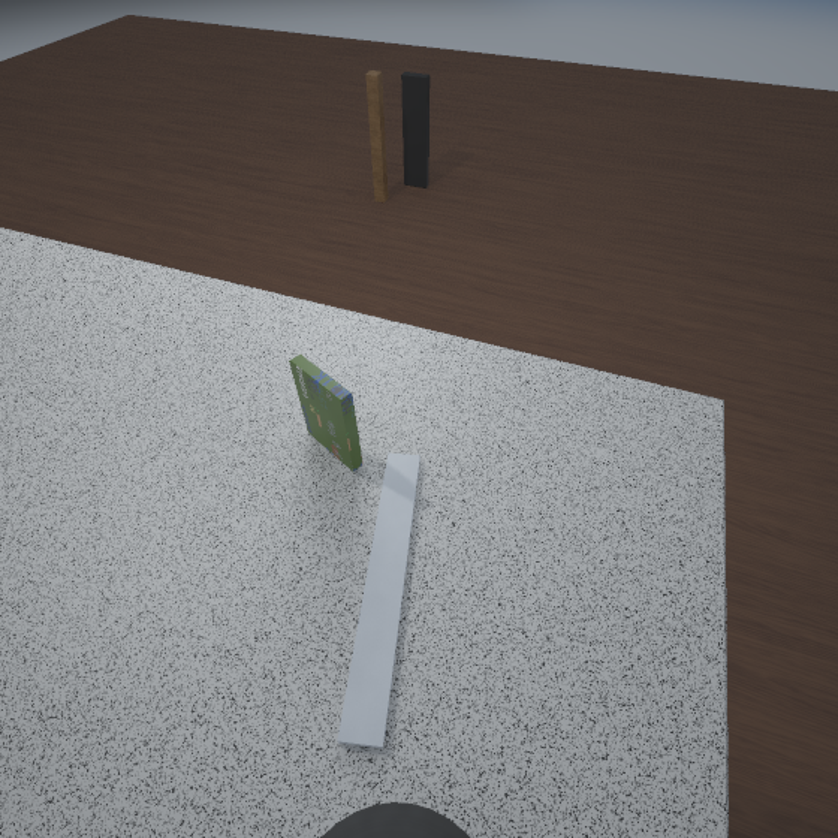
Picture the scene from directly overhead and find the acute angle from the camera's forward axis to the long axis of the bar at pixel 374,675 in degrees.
6
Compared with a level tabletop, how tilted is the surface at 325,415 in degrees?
90
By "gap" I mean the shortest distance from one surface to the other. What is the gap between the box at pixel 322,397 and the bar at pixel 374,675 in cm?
1.8
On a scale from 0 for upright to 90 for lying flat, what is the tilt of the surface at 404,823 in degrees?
26
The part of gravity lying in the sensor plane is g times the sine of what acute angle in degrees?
40
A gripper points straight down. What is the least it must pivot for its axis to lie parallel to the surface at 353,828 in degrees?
26
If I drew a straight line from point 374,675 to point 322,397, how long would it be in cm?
17.3
